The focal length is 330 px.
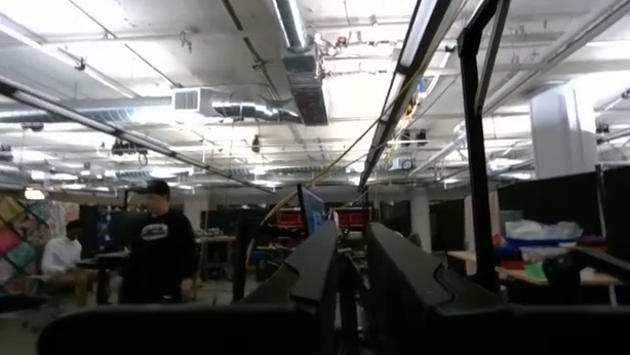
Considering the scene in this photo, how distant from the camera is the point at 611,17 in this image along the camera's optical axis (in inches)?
99.11

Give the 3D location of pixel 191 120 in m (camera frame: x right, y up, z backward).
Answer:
(-1.413, 0.651, -3.830)

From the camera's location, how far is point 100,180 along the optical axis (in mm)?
5573

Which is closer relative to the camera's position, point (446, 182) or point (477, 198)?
point (477, 198)

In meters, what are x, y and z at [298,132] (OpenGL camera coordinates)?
(-0.262, 0.697, -5.222)

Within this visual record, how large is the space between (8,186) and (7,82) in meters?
3.59

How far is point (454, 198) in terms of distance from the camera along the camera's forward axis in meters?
5.62

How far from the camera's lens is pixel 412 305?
66 millimetres

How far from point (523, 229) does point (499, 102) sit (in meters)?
1.79

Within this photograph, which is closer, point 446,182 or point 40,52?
point 40,52

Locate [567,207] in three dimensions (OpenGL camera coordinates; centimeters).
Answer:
(221.2, -26.5, -283.0)

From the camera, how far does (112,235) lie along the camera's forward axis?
4.36 metres

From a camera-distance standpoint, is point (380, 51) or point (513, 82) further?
point (513, 82)

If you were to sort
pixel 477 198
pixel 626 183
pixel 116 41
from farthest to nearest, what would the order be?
1. pixel 116 41
2. pixel 626 183
3. pixel 477 198

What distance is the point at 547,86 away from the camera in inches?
148.57

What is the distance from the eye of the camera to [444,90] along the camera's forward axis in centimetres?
377.9

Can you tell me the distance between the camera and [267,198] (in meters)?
5.79

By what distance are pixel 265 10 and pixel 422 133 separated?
135.49 inches

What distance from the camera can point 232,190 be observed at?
5.73m

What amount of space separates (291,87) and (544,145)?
9.652ft

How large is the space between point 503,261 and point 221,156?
14.847ft

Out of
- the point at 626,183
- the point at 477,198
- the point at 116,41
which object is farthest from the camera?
the point at 116,41

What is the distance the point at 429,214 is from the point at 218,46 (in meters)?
4.09
